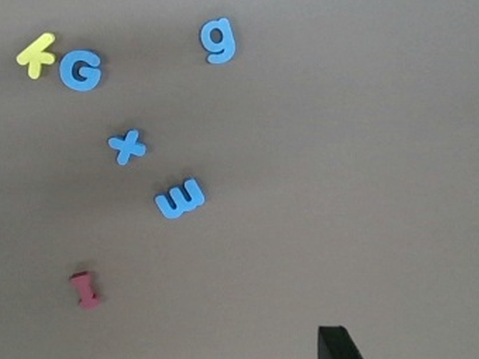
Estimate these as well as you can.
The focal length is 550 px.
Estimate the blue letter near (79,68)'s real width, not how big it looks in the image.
approx. 3.0 cm

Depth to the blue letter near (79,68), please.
approx. 42.3 cm

